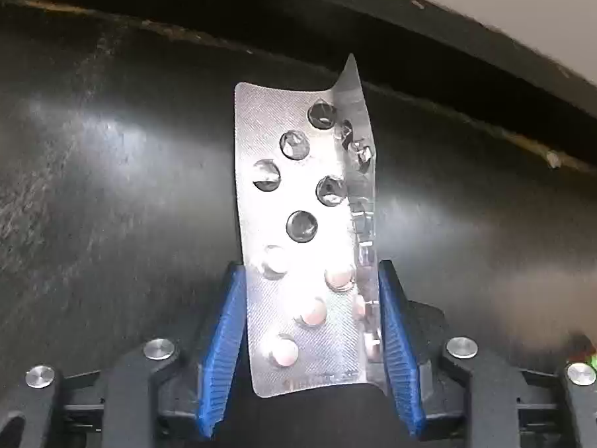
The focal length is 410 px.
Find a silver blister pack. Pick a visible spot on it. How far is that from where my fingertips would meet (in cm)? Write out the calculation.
Where the fingertips would meet: pixel (305, 278), depth ≈ 13.1 cm
Silver blister pack: pixel (303, 146), depth ≈ 15.1 cm
Ahead = object depth − fingertip depth = 15.1 − 13.1 = 2.0 cm
Right of the fingertips ≈ -0.1 cm
Down from the fingertips ≈ -4.4 cm
Straight-line distance = √(ahead² + right² + down²) = √(2.0² + (-0.1)² + (-4.4)²) = 4.8 cm
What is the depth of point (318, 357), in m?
0.131
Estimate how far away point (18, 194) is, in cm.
12.6
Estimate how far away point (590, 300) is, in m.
0.169
